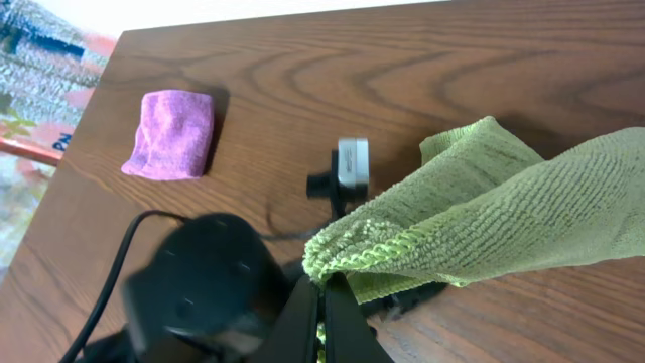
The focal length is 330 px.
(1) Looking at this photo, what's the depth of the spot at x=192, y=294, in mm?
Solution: 140 mm
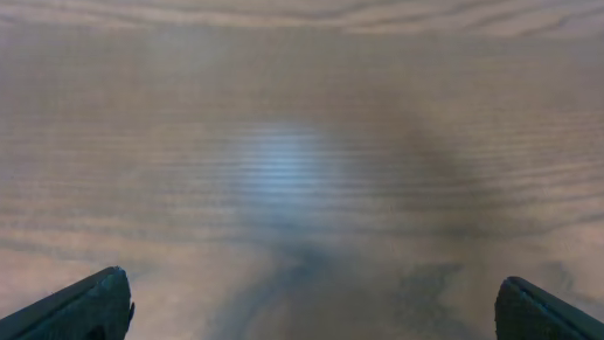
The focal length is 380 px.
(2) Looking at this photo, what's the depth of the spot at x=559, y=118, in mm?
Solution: 246 mm
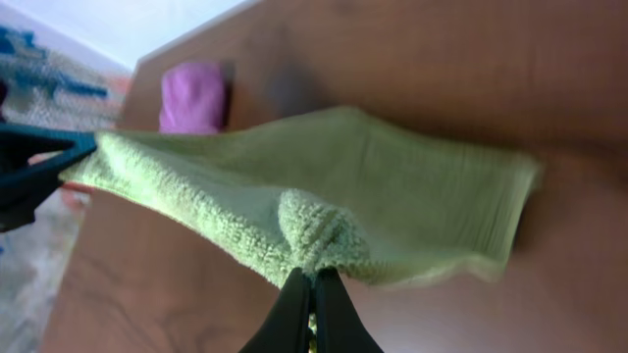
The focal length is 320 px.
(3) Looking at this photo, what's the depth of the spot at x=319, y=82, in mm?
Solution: 405 mm
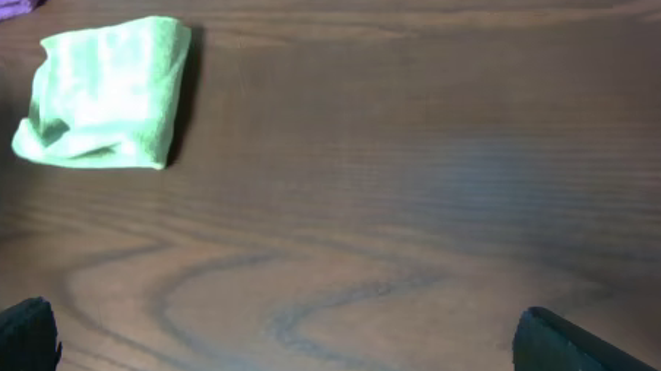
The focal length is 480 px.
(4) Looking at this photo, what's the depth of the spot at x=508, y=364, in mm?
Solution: 264 mm
